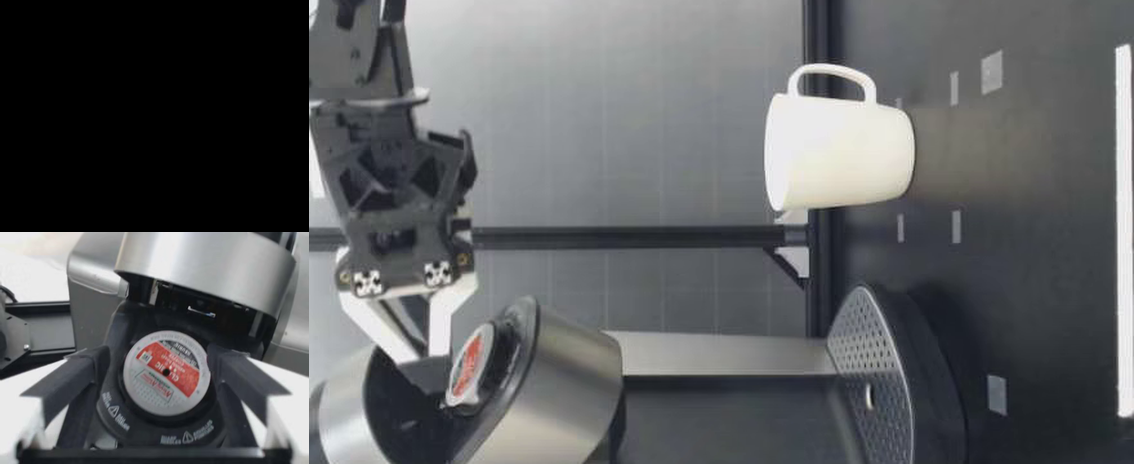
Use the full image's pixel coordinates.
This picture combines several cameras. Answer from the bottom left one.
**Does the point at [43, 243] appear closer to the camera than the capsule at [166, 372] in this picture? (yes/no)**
no

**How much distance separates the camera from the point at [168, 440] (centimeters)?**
18.0 cm

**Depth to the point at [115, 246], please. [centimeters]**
25.6 cm

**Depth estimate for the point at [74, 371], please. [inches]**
3.5 in

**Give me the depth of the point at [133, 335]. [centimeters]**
19.7 cm

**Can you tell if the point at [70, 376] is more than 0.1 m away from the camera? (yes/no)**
no

